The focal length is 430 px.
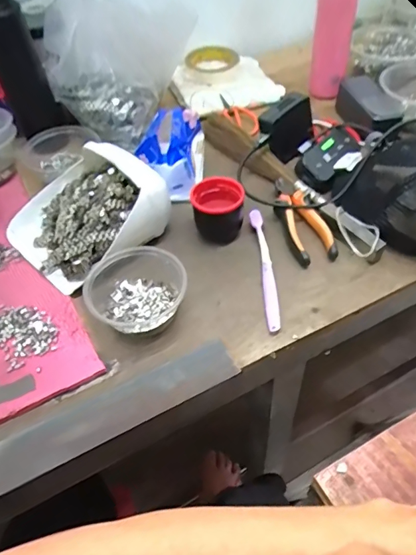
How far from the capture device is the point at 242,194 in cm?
54.3

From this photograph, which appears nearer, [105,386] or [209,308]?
[105,386]

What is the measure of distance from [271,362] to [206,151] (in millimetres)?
369

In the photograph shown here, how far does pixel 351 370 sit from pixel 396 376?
187 millimetres

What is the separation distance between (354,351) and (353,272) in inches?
29.13

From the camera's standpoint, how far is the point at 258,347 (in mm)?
459

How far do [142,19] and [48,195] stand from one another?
1.031 ft

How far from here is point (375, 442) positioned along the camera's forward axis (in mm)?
420

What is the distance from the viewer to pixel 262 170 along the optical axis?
2.125 ft

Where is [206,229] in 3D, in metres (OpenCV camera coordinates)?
(-0.002, -0.060, 0.551)

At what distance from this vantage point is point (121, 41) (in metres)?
0.680

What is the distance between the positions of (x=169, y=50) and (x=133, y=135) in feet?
0.569

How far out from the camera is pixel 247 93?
2.601 feet

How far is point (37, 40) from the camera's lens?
2.145ft

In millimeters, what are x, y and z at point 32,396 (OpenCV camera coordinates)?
(-173, 118, 430)

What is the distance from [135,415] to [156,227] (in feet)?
0.779

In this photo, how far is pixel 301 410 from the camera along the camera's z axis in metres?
1.007

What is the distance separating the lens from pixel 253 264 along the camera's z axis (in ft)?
1.754

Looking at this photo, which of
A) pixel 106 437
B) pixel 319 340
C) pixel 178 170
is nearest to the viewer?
pixel 106 437

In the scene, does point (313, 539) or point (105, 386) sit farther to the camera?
point (105, 386)

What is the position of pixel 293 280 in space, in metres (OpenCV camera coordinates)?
(0.103, 0.004, 0.516)

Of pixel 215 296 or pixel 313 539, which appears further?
pixel 215 296

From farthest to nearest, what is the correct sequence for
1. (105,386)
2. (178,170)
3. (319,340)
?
(178,170) > (319,340) > (105,386)
